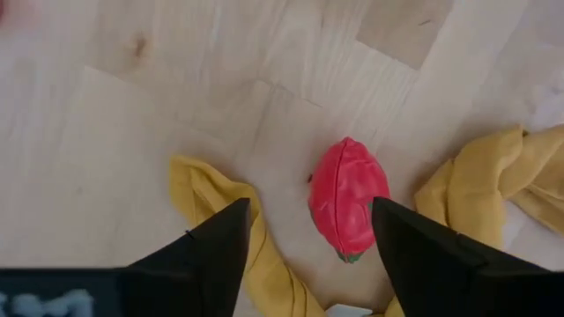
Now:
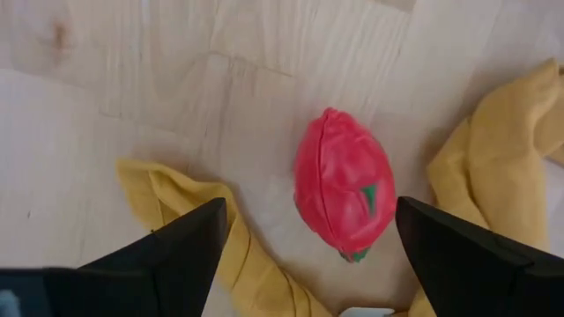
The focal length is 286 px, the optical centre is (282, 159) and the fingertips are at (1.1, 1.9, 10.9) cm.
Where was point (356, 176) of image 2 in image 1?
[363, 194]
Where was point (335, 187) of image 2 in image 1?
[345, 200]
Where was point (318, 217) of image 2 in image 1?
[328, 222]
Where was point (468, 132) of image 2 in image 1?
[450, 170]
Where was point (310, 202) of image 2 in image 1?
[324, 209]
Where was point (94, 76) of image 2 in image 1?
[162, 83]
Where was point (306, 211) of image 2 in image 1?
[318, 216]
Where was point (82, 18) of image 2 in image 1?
[161, 35]
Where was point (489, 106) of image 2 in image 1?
[468, 152]
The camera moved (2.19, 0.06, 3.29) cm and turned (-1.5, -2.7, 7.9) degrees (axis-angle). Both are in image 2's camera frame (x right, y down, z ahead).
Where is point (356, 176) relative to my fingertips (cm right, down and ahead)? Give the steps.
Same point in image 1: (363, 194)
Lens distortion: small
Corrected for the turn = (363, 194) rotated by (1.5, 2.7, -7.9) degrees = (381, 174)
Parallax in x = 381 − 356 = 25 px
Pixels from centre = 381 − 282 = 99 px
Depth = (focal length × move right − pixels from centre × move ahead) / parallax = (286 × 2.19 − 99 × 3.29) / 25 = (626.34 − 325.71) / 25 = 300.63 / 25 = 12.0 cm
Right of the camera = (x − centre x) × depth / focal length = (356 − 282) × 12.0 / 286 = 3.1 cm
Down from the camera = (y − centre y) × depth / focal length = (176 − 159) × 12.0 / 286 = 0.7 cm
From the fingertips = (right, down, depth) − fingertips = (3.1, 0.7, 12.0) − (1.1, 1.9, 10.9) = (2.0, -1.2, 1.1) cm
Between the fingers? maybe
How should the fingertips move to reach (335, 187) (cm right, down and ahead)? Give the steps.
Same point in image 1: (345, 200)
Lens distortion: small
Corrected for the turn = (345, 200) rotated by (1.5, 2.7, -7.9) degrees = (364, 183)
Parallax in x = 364 − 335 = 29 px
Pixels from centre = 364 − 282 = 82 px
Depth = (focal length × move right − pixels from centre × move ahead) / parallax = (286 × 2.19 − 82 × 3.29) / 29 = (626.34 − 269.78) / 29 = 356.56 / 29 = 12.3 cm
Right of the camera = (x − centre x) × depth / focal length = (335 − 282) × 12.3 / 286 = 2.3 cm
Down from the camera = (y − centre y) × depth / focal length = (187 − 159) × 12.3 / 286 = 1.2 cm
From the fingertips = (right, down, depth) − fingertips = (2.3, 1.2, 12.3) − (1.1, 1.9, 10.9) = (1.2, -0.7, 1.4) cm
Between the fingers? no
